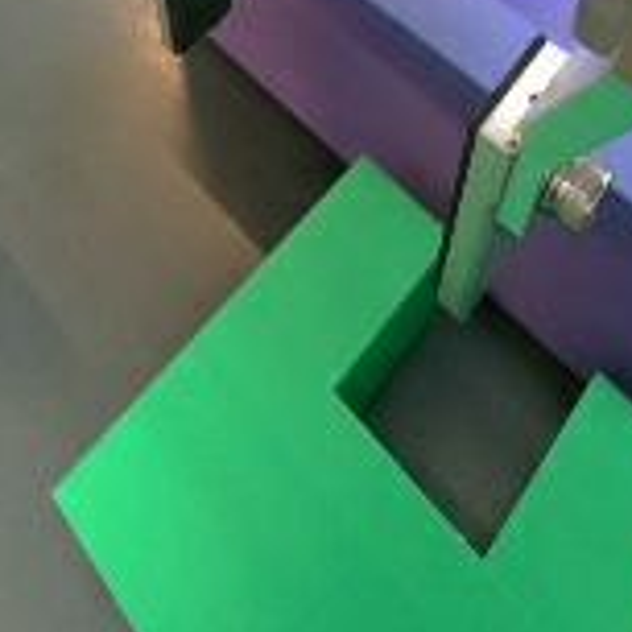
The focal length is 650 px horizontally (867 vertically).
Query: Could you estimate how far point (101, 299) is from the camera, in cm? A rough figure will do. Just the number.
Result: 19
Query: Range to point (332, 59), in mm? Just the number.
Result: 184
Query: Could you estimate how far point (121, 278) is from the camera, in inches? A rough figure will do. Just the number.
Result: 7
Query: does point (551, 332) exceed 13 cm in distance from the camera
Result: yep
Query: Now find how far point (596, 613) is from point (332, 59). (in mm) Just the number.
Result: 123
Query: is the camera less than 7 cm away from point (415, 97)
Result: nope
